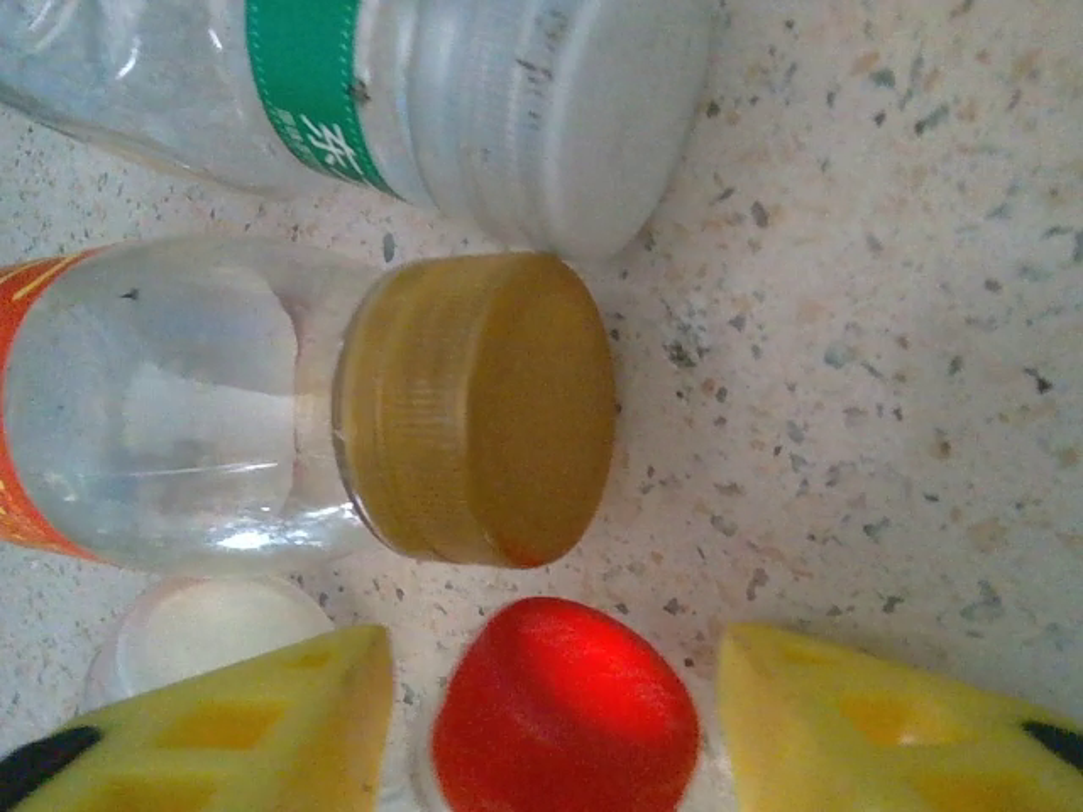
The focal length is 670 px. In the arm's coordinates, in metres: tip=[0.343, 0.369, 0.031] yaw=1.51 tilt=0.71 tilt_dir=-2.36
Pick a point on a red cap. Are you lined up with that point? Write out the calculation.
Red cap: at (567, 719)
Spot straight below the gripper: (610, 625)
Error right in the picture ~ 0.014 m (measured parallel to the ground, though from here the point appears left of the landing spot)
Error up in the picture ~ 0.002 m
Picture right, in the arm's axes = (cos(yaw), sin(yaw)) = (cos(1.51), sin(1.51)) = (0.061, 0.998)
Picture up, in the arm's axes = (-sin(yaw), cos(yaw)) = (-0.998, 0.061)
Move = error right * picture right + error up * picture up = 0.014 * (0.061, 0.998) + 0.002 * (-0.998, 0.061) = (-0.001, 0.014) m
Target = tip + move = (0.343, 0.369) + (-0.001, 0.014) = (0.342, 0.383) m
Length of the move = sqrt((-0.001)**2 + 0.014**2) = 0.014 m
Lined up (within 0.02 m)? 0.014 < 0.02, so yes
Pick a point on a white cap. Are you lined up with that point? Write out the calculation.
White cap: at (205, 628)
Spot straight below the gripper: (610, 625)
Error right in the picture ~ -0.060 m
Error up in the picture ~ -0.002 m
Picture right, in the arm's axes = (cos(yaw), sin(yaw)) = (cos(1.51), sin(1.51)) = (0.061, 0.998)
Picture up, in the arm's axes = (-sin(yaw), cos(yaw)) = (-0.998, 0.061)
Move = error right * picture right + error up * picture up = -0.060 * (0.061, 0.998) + (-0.002) * (-0.998, 0.061) = (-0.002, -0.060) m
Target = tip + move = (0.343, 0.369) + (-0.002, -0.060) = (0.341, 0.309) m
Length of the move = sqrt((-0.002)**2 + (-0.060)**2) = 0.060 m
Lined up (within 0.02 m)? 0.060 >= 0.02, so no
